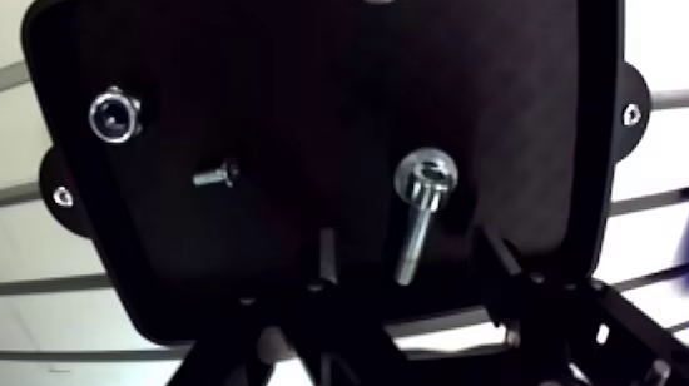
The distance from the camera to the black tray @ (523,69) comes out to 6.1 inches.
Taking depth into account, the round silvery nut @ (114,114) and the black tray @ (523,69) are 5.6 inches apart.
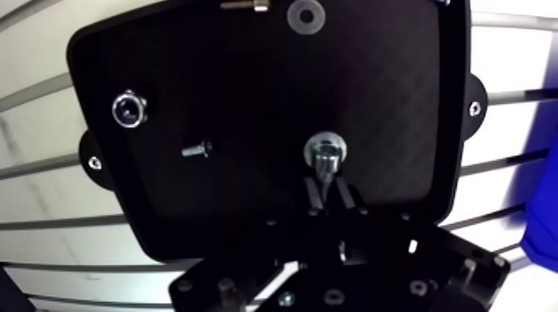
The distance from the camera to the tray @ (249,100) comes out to 6.2 inches.
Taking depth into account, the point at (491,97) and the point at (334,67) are 4.4 inches apart.
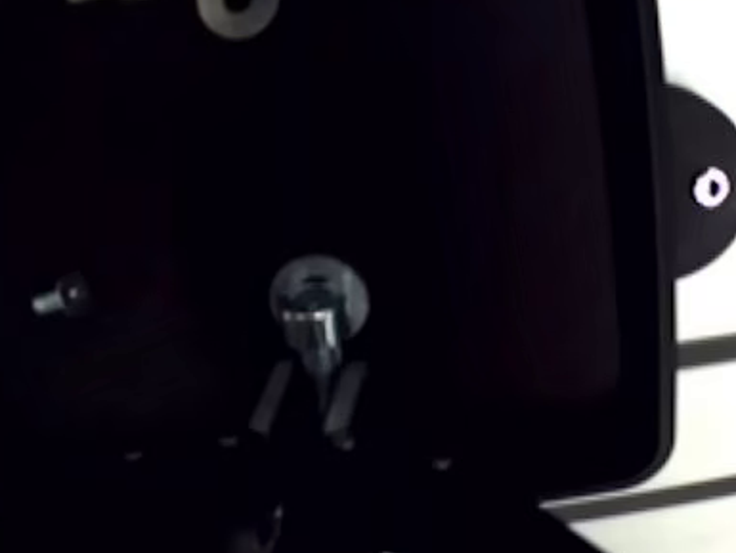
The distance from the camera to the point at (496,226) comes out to 6.3 inches.
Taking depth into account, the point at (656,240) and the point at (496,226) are 1.4 inches apart.
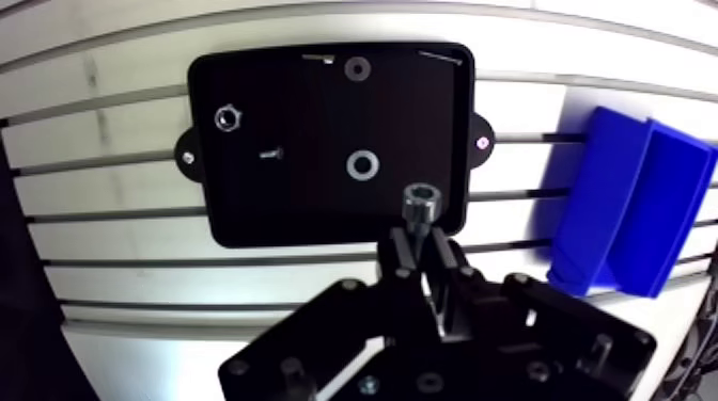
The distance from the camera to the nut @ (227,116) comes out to 11.0 inches.
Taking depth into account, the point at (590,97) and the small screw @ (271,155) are 10.4 inches apart.
